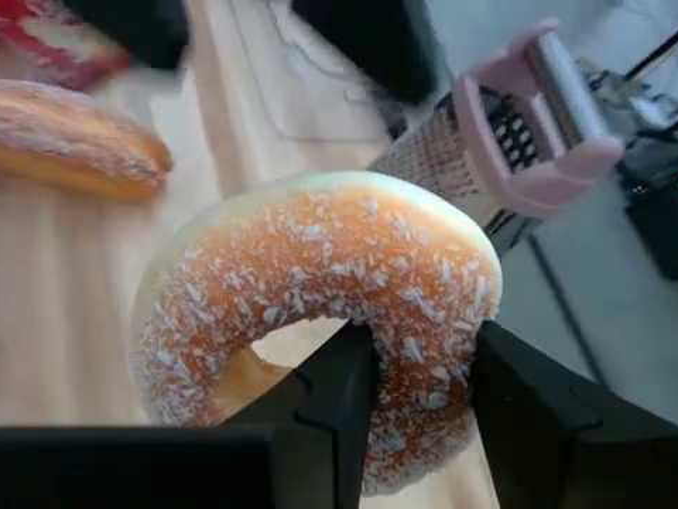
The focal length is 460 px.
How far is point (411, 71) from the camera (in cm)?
11.3
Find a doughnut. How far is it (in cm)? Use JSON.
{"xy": [33, 129], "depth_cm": 30.8}
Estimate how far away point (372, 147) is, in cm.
55.0
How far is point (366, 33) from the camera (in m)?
0.124
